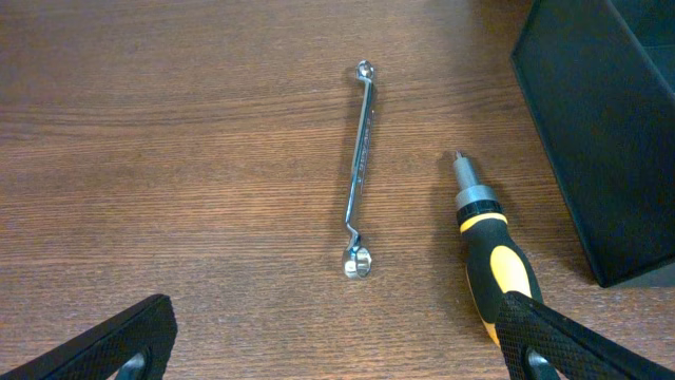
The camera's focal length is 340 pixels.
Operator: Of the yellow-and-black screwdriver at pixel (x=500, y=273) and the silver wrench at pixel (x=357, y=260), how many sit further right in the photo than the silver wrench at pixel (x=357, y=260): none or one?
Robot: one
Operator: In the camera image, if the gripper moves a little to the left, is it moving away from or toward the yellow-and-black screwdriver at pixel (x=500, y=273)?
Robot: away from
